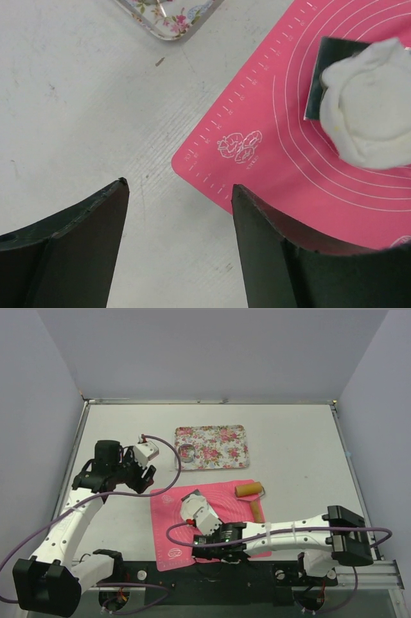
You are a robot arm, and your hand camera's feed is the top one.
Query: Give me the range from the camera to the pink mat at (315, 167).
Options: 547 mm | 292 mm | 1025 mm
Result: 292 mm
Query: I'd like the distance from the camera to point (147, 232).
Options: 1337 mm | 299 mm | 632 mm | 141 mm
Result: 299 mm
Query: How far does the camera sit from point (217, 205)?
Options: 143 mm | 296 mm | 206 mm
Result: 296 mm
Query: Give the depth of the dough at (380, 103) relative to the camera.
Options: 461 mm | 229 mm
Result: 229 mm
